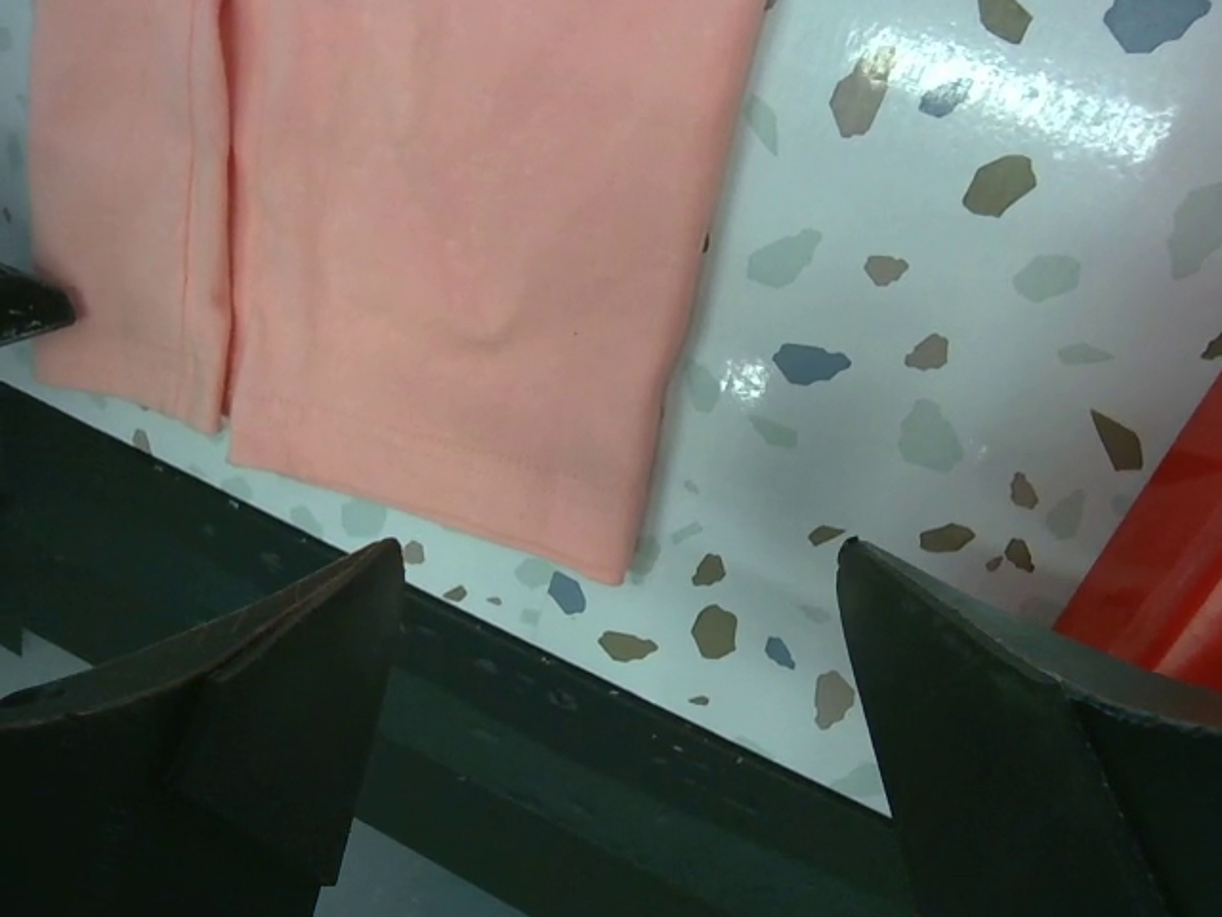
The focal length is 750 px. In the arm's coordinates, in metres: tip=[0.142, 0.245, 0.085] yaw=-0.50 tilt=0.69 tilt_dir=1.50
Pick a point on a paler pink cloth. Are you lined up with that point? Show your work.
Paler pink cloth: at (464, 209)
Going straight down, the gripper lands at: (707, 467)
Gap right in the image ≈ -0.072 m
Gap up in the image ≈ 0.072 m
Image right, in the arm's axes = (cos(yaw), sin(yaw)) = (cos(-0.50), sin(-0.50)) = (0.878, -0.479)
Image up, in the arm's axes = (-sin(yaw), cos(yaw)) = (0.479, 0.878)
Move = gap right × image right + gap up × image up = -0.072 × (0.878, -0.479) + 0.072 × (0.479, 0.878) = (-0.029, 0.098) m
Target = tip + move = (0.142, 0.245) + (-0.029, 0.098) = (0.113, 0.343) m
Length of the move = √((-0.029)² + 0.098²) = 0.102 m
Lined up (within 0.02 m)? 0.102 ≥ 0.02, so no
